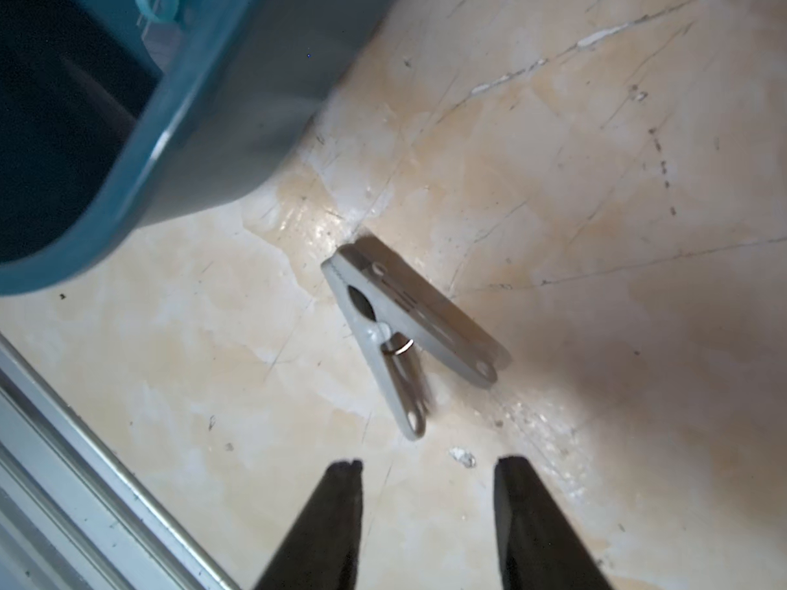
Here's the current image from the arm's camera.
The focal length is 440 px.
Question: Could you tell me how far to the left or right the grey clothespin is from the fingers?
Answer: 1.2 cm left, approximately.

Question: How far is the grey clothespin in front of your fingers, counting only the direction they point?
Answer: I'd say 3.6 cm.

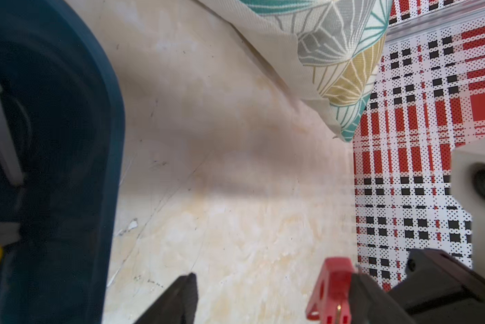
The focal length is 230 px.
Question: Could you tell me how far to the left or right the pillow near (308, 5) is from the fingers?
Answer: 2.6 cm right, approximately.

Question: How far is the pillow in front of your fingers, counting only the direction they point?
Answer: I'd say 13.0 cm.

